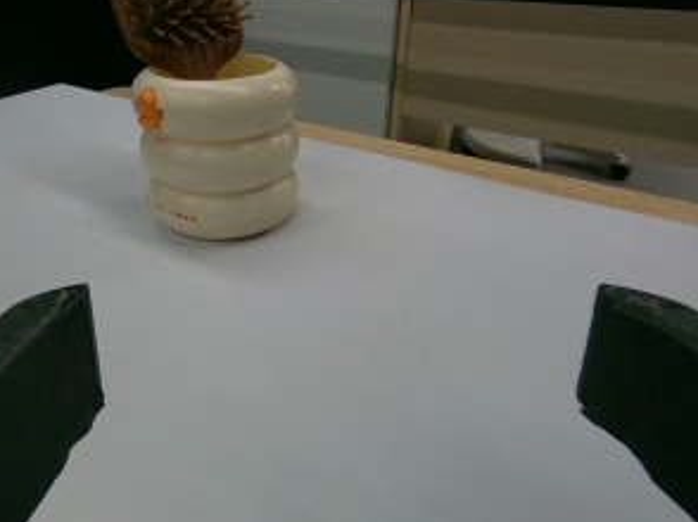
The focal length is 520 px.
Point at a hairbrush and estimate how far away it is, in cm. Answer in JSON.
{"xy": [179, 20], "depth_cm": 29.9}
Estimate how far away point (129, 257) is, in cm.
31.8
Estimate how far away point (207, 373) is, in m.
0.236
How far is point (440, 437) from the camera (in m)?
0.207
